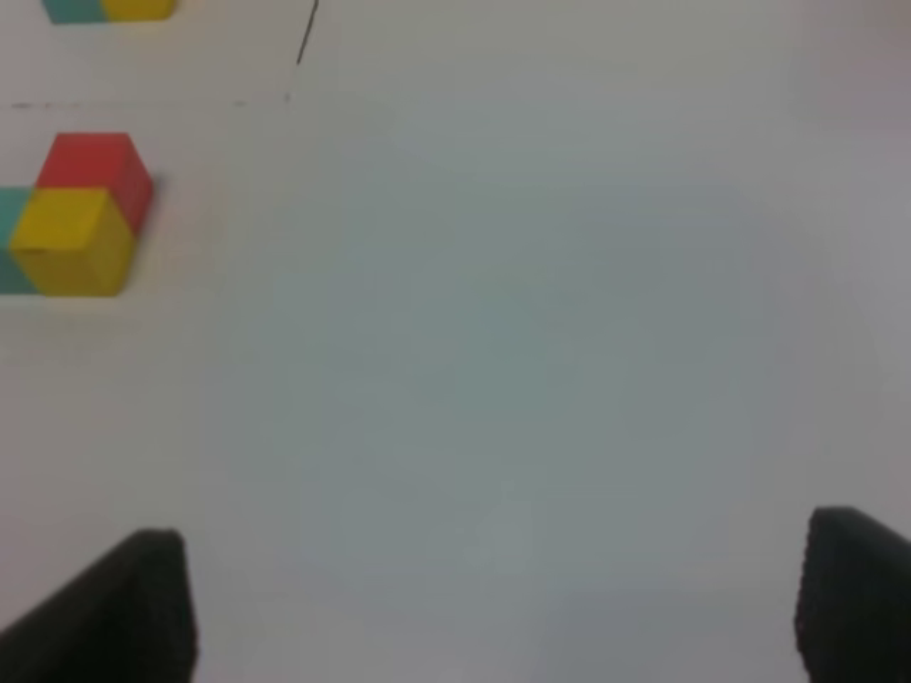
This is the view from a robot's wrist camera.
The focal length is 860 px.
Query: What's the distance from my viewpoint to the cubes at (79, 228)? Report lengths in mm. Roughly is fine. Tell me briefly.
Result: The z-distance from the camera to the cubes at (79, 228) is 430 millimetres.
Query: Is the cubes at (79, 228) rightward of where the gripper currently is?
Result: nope
